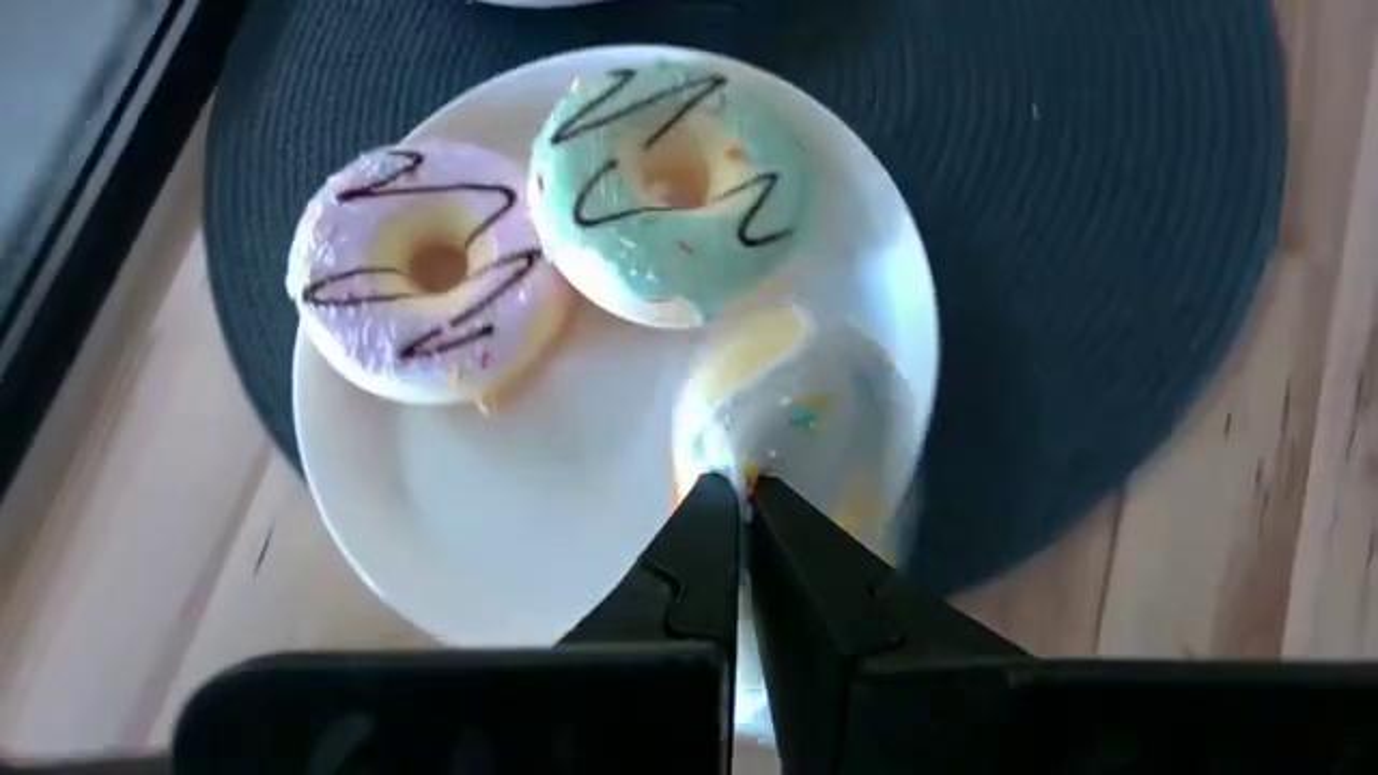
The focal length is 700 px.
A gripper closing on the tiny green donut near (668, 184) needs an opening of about 76 mm.
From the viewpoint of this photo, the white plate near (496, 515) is 217 mm away.
